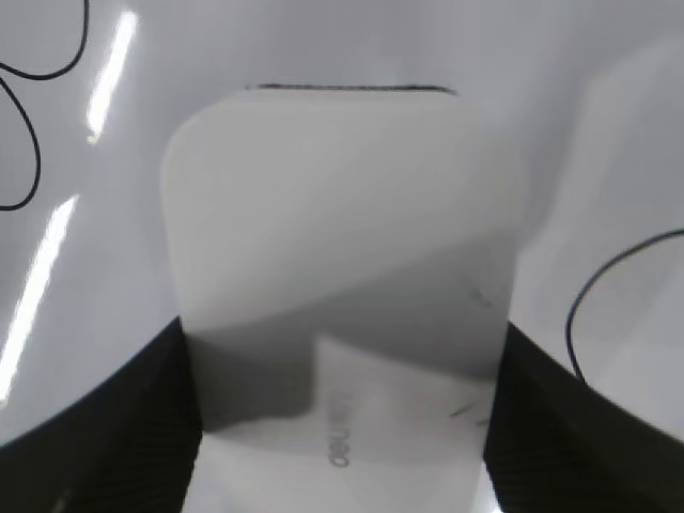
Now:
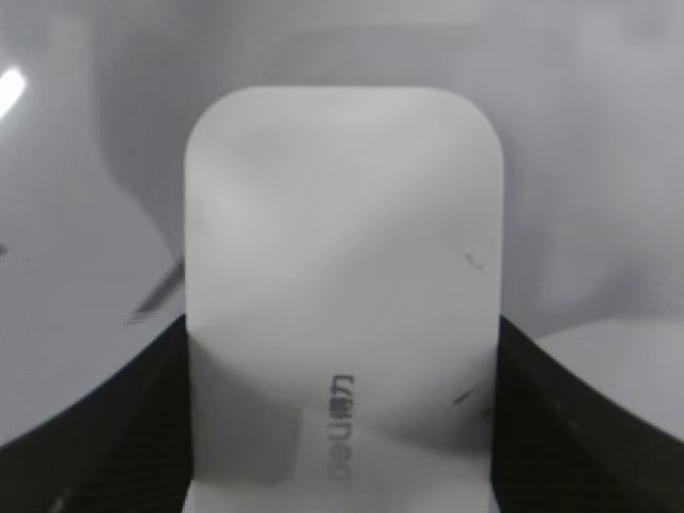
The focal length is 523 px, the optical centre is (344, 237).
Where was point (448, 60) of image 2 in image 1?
out of view
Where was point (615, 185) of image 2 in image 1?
out of view
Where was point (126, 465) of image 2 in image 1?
on the gripper
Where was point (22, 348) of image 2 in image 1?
out of view
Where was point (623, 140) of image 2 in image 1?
out of view
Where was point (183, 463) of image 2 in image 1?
on the gripper
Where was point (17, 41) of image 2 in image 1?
out of view
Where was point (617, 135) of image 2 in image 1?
out of view
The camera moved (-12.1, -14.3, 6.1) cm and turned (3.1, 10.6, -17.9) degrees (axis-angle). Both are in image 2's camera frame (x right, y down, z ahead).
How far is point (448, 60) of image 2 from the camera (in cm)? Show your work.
Same point in image 1: out of view, so can't triangulate
Depth by eye ≈ 12.5 cm
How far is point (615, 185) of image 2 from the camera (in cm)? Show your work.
Same point in image 1: out of view, so can't triangulate
Depth by eye ≈ 13.0 cm
